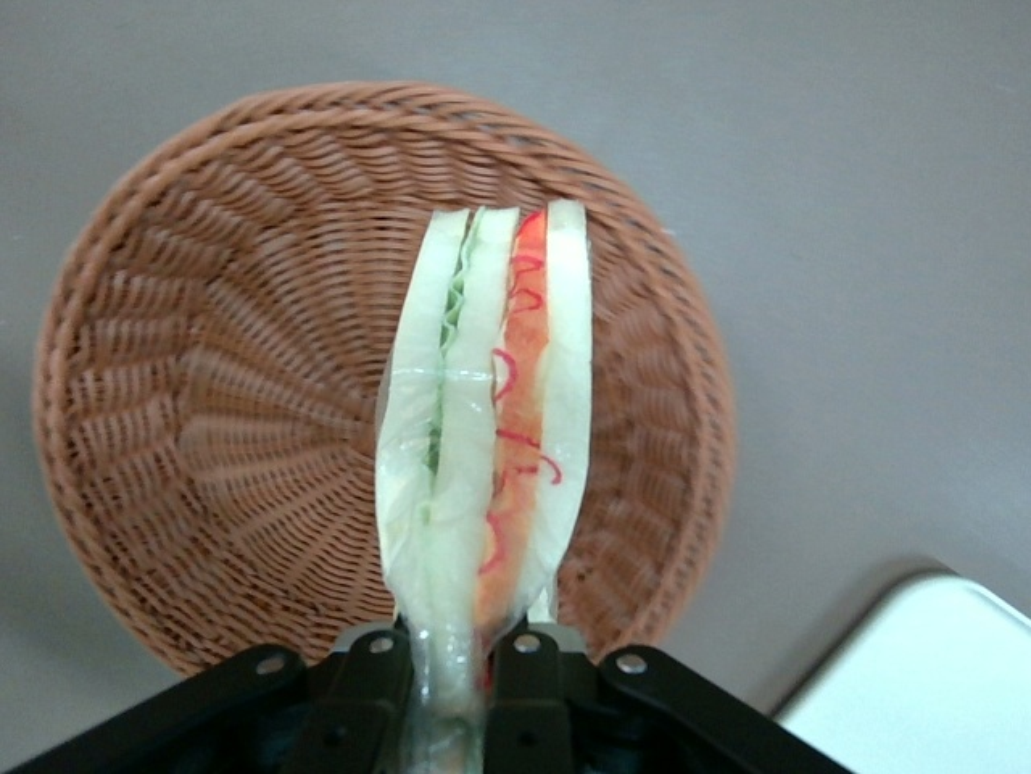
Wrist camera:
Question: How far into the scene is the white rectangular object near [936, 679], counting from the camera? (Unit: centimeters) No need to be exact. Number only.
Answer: 34

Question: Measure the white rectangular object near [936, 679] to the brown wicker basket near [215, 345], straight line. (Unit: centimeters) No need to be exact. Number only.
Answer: 42

